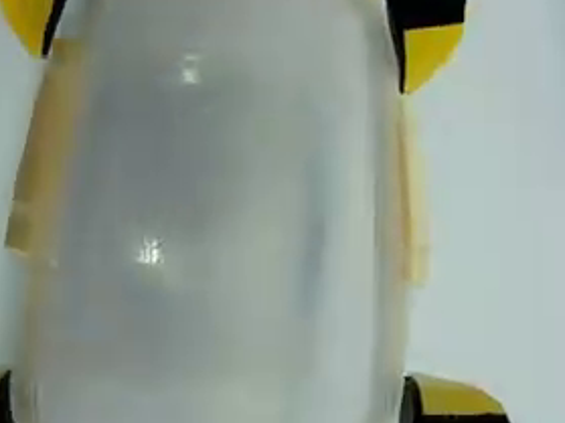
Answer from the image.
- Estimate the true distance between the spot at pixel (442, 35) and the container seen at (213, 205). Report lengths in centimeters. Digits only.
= 10.9
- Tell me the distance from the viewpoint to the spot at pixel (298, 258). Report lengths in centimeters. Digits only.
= 18.1
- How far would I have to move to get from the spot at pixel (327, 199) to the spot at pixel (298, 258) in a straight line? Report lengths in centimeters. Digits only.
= 3.0
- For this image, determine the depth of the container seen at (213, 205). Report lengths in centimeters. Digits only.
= 17.4
